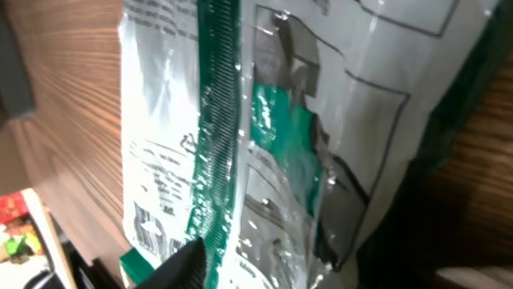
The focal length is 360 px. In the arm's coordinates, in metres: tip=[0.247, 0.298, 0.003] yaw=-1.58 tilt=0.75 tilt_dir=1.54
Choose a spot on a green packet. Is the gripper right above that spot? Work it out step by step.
Green packet: pixel (317, 40)
Spot straight below the gripper: (287, 256)
Offset right in the image ≈ 0.006 m
Offset up in the image ≈ 0.058 m
Image right, in the arm's axes = (cos(yaw), sin(yaw)) = (cos(-1.58), sin(-1.58)) = (-0.009, -1.000)
Image up, in the arm's axes = (-sin(yaw), cos(yaw)) = (1.000, -0.009)
Move = offset right × image right + offset up × image up = 0.006 × (-0.009, -1.000) + 0.058 × (1.000, -0.009) = (0.058, -0.007) m
New position = tip + move = (0.247, 0.298) + (0.058, -0.007) = (0.305, 0.291) m
Length of the move = √(0.058² + (-0.007)²) = 0.058 m
Lined up (within 0.02 m)? 0.058 ≥ 0.02, so no
